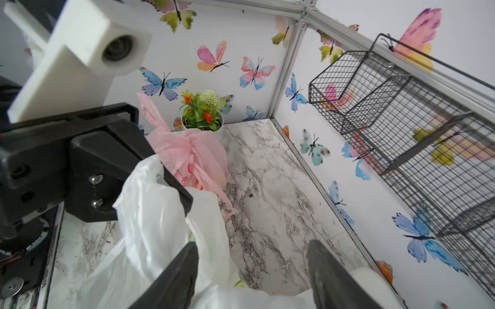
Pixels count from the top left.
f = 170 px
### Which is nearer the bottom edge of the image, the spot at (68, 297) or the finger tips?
the spot at (68, 297)

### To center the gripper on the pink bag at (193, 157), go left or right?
left

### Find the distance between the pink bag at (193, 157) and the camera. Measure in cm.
41.4

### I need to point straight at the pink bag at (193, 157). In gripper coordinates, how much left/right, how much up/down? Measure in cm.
13.6 to the left, 10.5 down

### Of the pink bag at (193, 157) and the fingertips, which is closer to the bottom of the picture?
the fingertips

